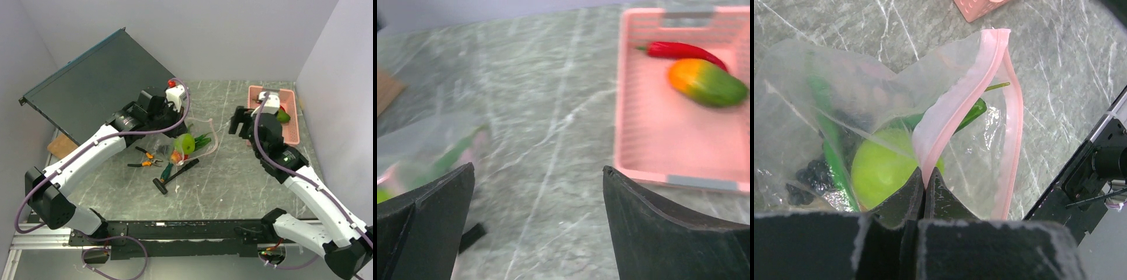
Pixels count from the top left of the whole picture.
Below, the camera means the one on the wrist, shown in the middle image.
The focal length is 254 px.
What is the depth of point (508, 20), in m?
0.582
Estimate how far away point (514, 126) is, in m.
0.472
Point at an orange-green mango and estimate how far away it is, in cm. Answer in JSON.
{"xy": [708, 83], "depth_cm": 38.5}
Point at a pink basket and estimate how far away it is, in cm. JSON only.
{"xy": [668, 140], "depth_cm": 41.4}
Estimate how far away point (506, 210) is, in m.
0.414
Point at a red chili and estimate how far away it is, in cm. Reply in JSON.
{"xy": [682, 51], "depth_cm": 45.3}
